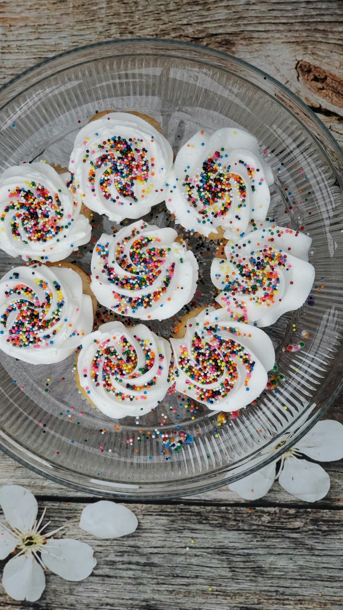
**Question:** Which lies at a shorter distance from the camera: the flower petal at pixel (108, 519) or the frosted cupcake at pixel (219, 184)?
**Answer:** the frosted cupcake

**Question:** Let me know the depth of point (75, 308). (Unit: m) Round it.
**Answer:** 0.39 m

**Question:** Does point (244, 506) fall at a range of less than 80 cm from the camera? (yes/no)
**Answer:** yes

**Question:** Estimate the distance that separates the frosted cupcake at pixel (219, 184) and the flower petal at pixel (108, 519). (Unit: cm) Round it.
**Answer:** 24 cm

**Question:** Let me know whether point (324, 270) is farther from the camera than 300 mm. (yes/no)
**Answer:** yes

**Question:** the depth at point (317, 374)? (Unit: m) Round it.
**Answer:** 0.40 m

